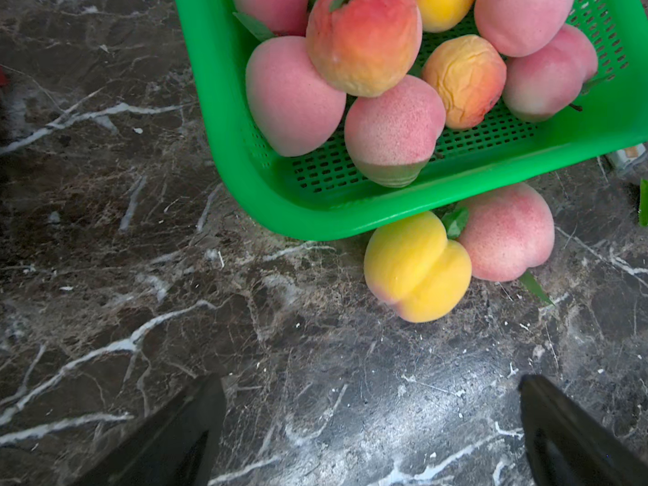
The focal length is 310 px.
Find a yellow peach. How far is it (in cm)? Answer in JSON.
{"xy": [465, 68], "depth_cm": 25.3}
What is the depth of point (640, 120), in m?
0.262
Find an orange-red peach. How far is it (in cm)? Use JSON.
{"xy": [365, 39], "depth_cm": 16.5}
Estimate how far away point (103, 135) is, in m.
0.244
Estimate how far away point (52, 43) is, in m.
0.246
